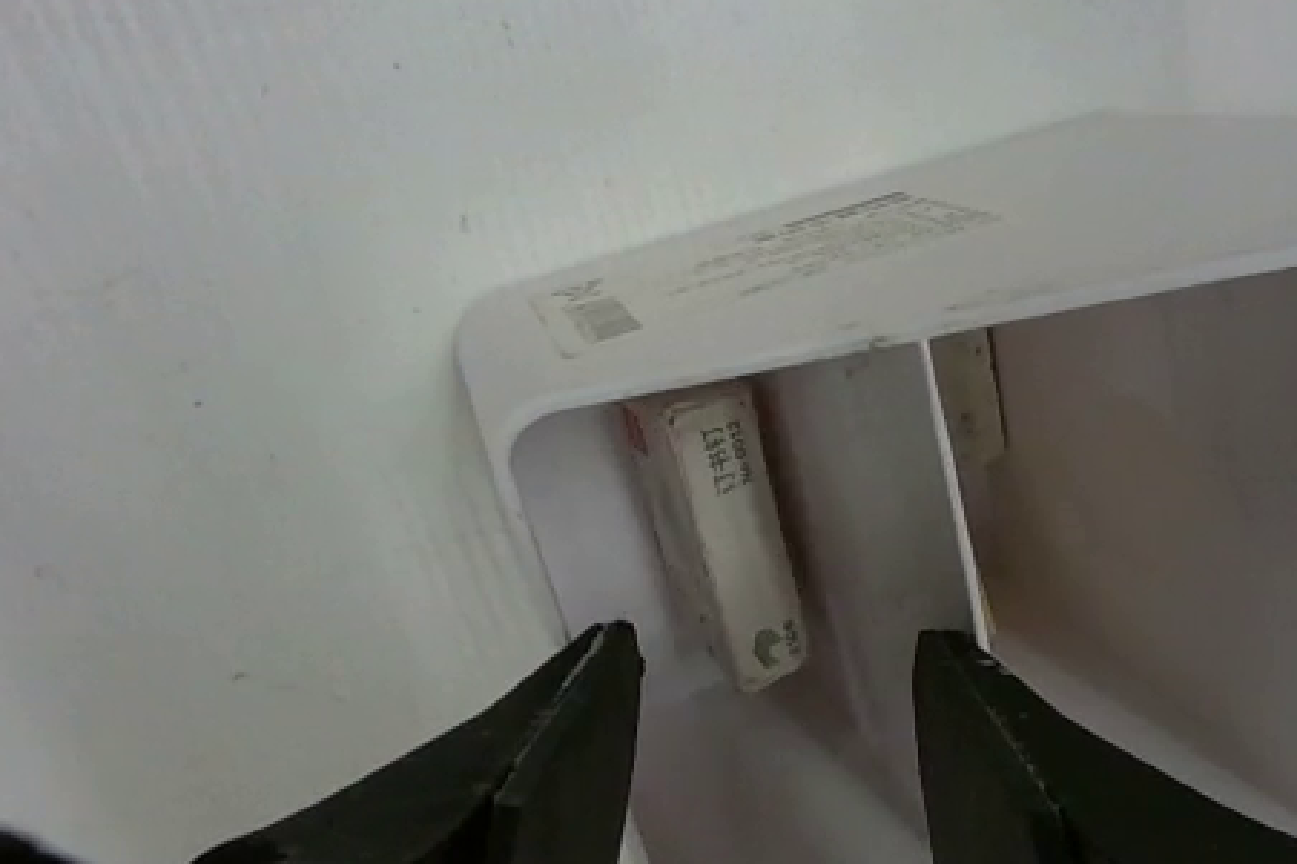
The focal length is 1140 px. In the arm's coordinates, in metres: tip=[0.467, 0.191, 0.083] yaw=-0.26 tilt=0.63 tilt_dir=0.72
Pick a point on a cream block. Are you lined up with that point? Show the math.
Cream block: pixel (715, 526)
Spot straight below the gripper: (663, 522)
Gap right in the image: about 0.006 m
Gap up in the image: about 0.002 m
Image right, in the arm's axes = (cos(yaw), sin(yaw)) = (cos(-0.26), sin(-0.26)) = (0.966, -0.257)
Image up, in the arm's axes = (-sin(yaw), cos(yaw)) = (0.257, 0.966)
Move = gap right * image right + gap up * image up = 0.006 * (0.966, -0.257) + 0.002 * (0.257, 0.966) = (0.006, 0.000) m
New position = tip + move = (0.467, 0.191) + (0.006, 0.000) = (0.473, 0.191) m
Length of the move = sqrt(0.006^2 + 0.000^2) = 0.006 m
Lined up (within 0.02 m)? 0.006 < 0.02, so yes
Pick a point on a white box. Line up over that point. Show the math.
White box: pixel (1154, 239)
Spot straight below the gripper: (663, 522)
Gap right in the image: about 0.041 m
Gap up in the image: about 0.053 m
Image right, in the arm's axes = (cos(yaw), sin(yaw)) = (cos(-0.26), sin(-0.26)) = (0.966, -0.257)
Image up, in the arm's axes = (-sin(yaw), cos(yaw)) = (0.257, 0.966)
Move = gap right * image right + gap up * image up = 0.041 * (0.966, -0.257) + 0.053 * (0.257, 0.966) = (0.053, 0.041) m
New position = tip + move = (0.467, 0.191) + (0.053, 0.041) = (0.520, 0.232) m
Length of the move = sqrt(0.053^2 + 0.041^2) = 0.067 m
Lined up before moving (within 0.02 m)? 0.067 >= 0.02, so no
